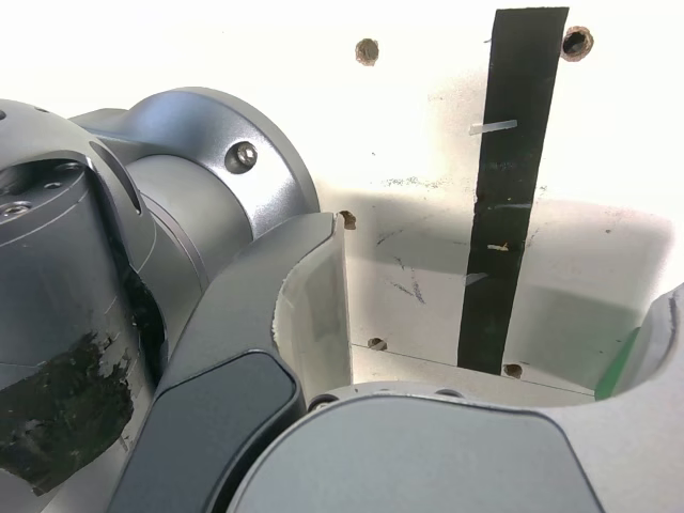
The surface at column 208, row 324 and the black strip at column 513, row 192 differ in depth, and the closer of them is the surface at column 208, row 324.
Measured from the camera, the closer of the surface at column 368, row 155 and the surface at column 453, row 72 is the surface at column 453, row 72.
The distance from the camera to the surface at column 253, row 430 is 62 mm.
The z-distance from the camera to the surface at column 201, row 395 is 68 mm.
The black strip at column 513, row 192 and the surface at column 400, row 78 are 58 mm apart.
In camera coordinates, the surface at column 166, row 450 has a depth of 61 mm.
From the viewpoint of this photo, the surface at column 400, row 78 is 146 mm away.
